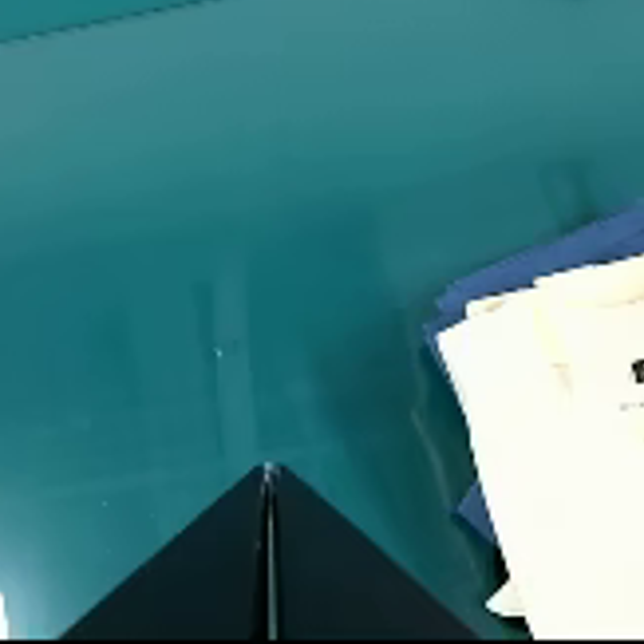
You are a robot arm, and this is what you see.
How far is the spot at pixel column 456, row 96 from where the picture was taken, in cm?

64.2

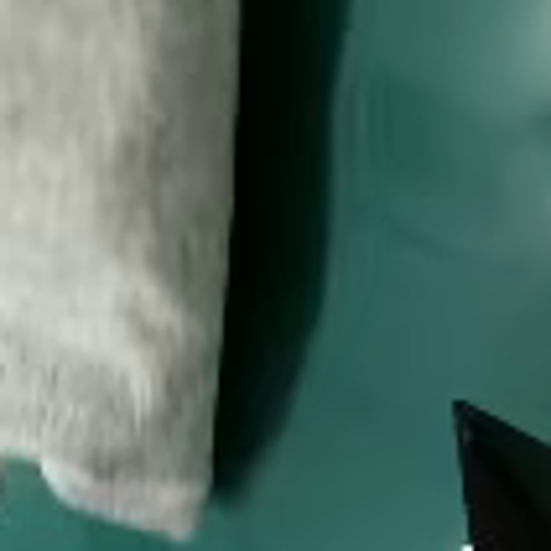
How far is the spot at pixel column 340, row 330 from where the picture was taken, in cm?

20.2

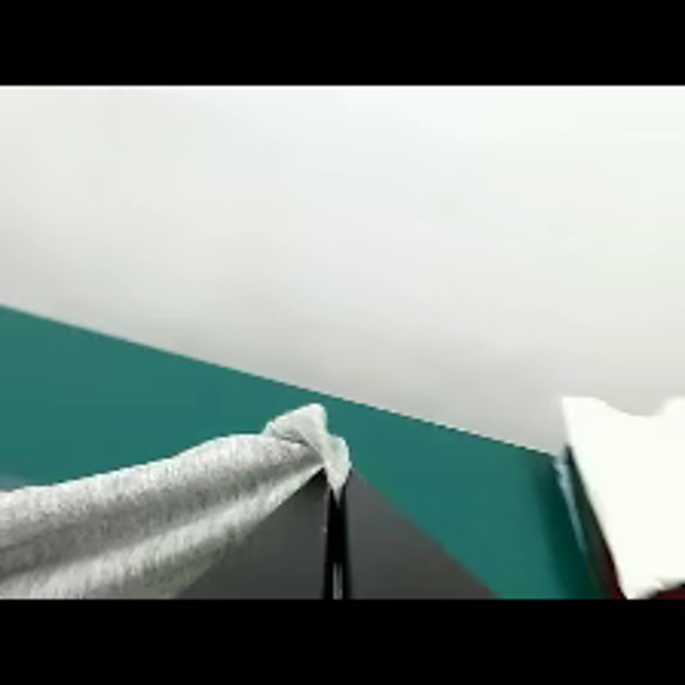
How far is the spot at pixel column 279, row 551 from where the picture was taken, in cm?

11.9

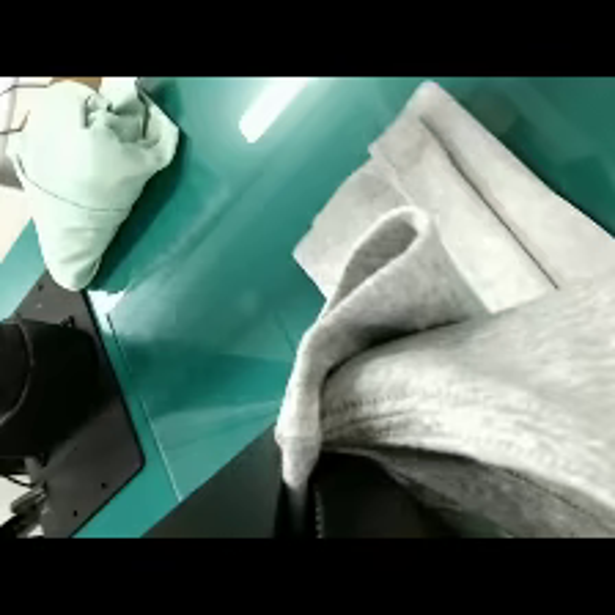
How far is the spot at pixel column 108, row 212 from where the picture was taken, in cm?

57.4

